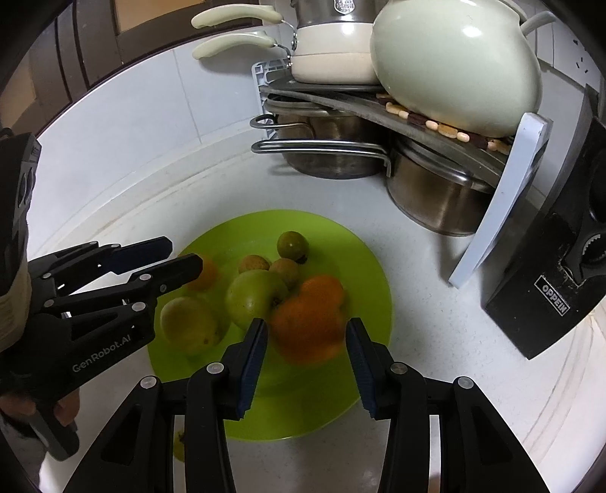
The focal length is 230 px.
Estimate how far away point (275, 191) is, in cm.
31.1
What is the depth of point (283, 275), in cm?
18.9
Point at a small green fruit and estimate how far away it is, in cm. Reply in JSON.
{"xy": [292, 246], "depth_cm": 20.7}
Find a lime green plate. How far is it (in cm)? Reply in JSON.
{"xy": [364, 261], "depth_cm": 19.9}
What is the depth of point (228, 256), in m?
0.233
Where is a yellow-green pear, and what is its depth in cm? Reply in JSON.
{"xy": [187, 325], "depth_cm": 14.7}
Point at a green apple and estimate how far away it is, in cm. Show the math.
Position in the image: (252, 299)
Endpoints: (232, 321), (274, 272)
Apparent span = sqrt((274 - 232)^2 + (321 - 272)^2) = 65 px
Actual span: about 4.7 cm
Distance = focal length * actual span / apparent span = 230 * 4.7 / 65 = 16.6 cm
